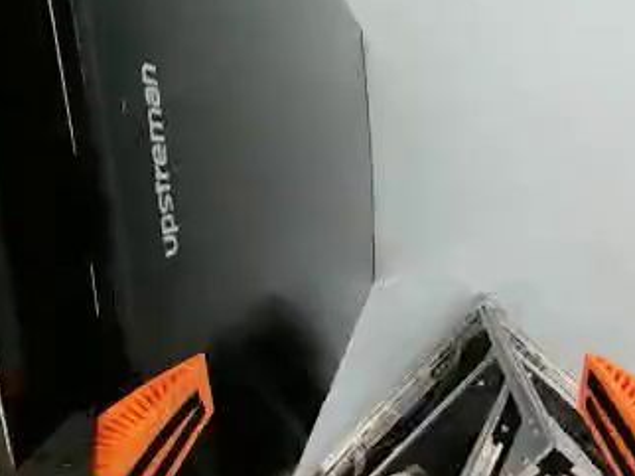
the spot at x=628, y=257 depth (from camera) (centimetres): 82.0
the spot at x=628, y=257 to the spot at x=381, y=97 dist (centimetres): 55.6
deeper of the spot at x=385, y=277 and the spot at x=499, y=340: spot at x=385, y=277
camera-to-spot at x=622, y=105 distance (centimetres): 80.1
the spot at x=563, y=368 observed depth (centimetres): 86.8
